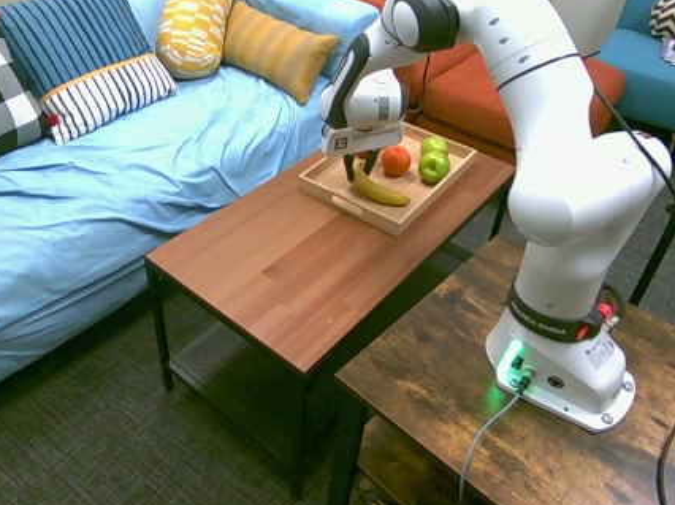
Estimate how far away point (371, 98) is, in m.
1.265
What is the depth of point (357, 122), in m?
1.273
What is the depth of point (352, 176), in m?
1.525
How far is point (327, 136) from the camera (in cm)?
143.2
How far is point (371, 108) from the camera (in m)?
1.266
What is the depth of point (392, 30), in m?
1.089
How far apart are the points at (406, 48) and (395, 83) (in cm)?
20.1
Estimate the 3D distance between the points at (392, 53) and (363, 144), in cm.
38.6
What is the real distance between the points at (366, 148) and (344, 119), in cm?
23.6
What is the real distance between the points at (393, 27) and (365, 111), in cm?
22.1
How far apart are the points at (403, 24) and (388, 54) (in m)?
0.065
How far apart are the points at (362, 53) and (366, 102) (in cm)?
14.4
